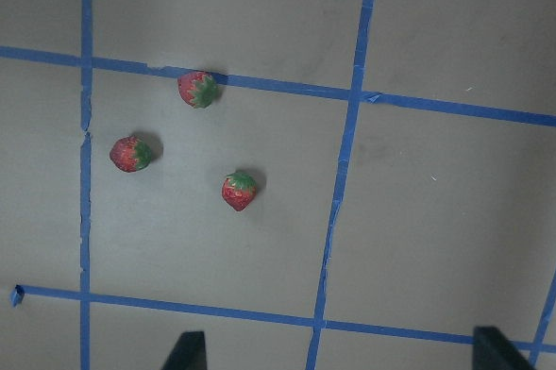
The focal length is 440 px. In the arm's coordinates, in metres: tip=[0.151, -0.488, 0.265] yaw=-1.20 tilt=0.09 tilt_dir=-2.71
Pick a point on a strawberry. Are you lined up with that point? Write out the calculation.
Strawberry: at (240, 189)
Spot straight below the gripper: (317, 189)
Gap right in the image ≈ -0.070 m
Gap up in the image ≈ 0.008 m
Image right, in the arm's axes = (cos(yaw), sin(yaw)) = (cos(-1.20), sin(-1.20)) = (0.362, -0.932)
Image up, in the arm's axes = (-sin(yaw), cos(yaw)) = (0.932, 0.362)
Move = gap right × image right + gap up × image up = -0.070 × (0.362, -0.932) + 0.008 × (0.932, 0.362) = (-0.018, 0.068) m
Target = tip + move = (0.151, -0.488) + (-0.018, 0.068) = (0.133, -0.420) m
Length of the move = √((-0.018)² + 0.068²) = 0.070 m
Lined up (within 0.02 m)? 0.070 ≥ 0.02, so no
